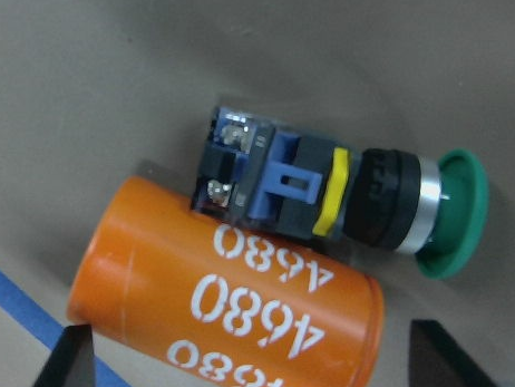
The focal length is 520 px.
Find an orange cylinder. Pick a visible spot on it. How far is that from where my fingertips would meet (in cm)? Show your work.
Where the fingertips would meet: at (247, 334), depth ≈ 16.0 cm
Orange cylinder: at (262, 317), depth ≈ 13.6 cm
Forward = object depth - fingertip depth = 13.6 - 16.0 = -2.4 cm
Right of the fingertips ≈ 0.2 cm
Down from the fingertips ≈ -1.3 cm
Straight-line distance = sqrt(forward^2 + right^2 + down^2) = sqrt((-2.4)^2 + 0.2^2 + (-1.3)^2) = 2.7 cm
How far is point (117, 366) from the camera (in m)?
0.18
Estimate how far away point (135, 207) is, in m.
0.14
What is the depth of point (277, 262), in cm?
14.2
